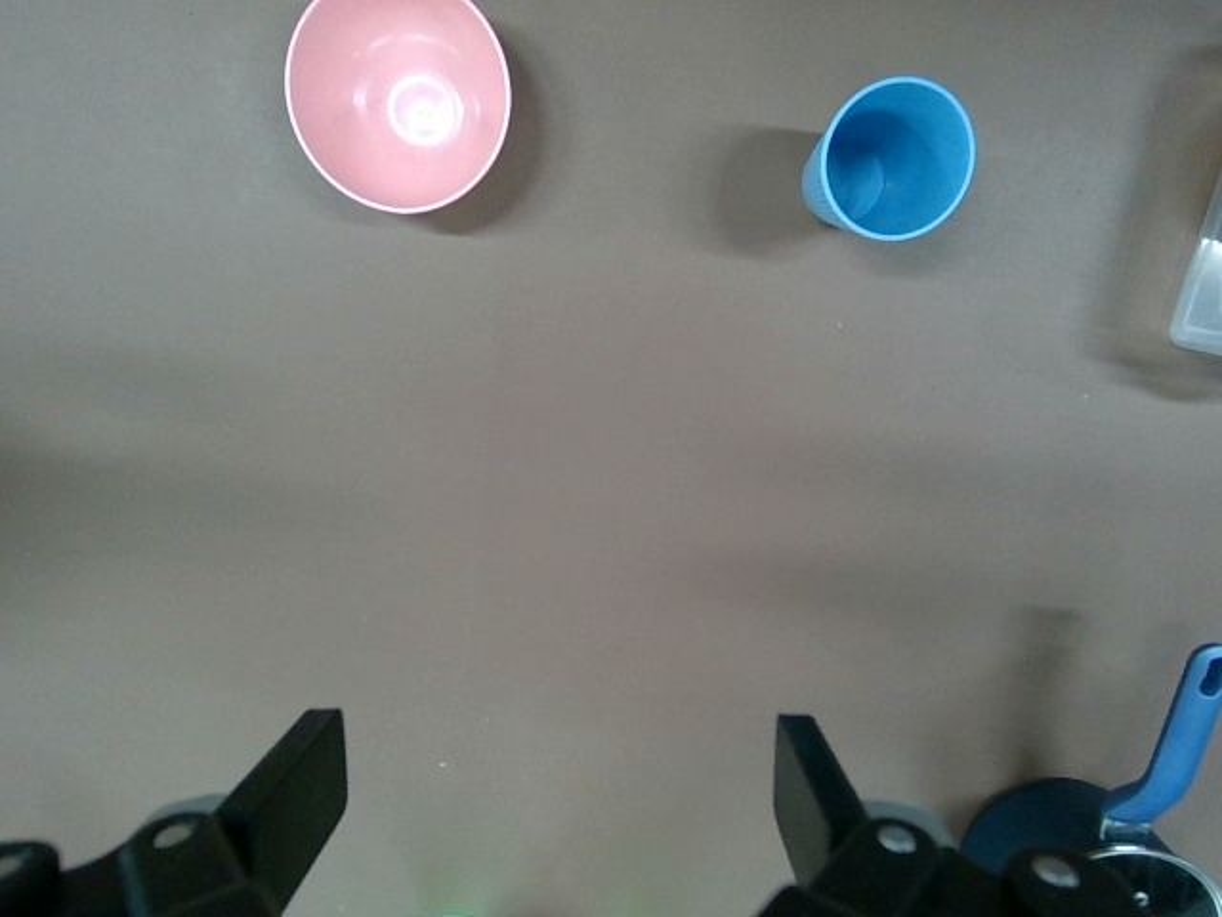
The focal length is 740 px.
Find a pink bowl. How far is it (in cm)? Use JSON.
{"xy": [396, 85], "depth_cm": 47.3}
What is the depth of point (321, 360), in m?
0.533
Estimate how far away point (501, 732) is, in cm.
61.0
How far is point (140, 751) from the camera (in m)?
0.621
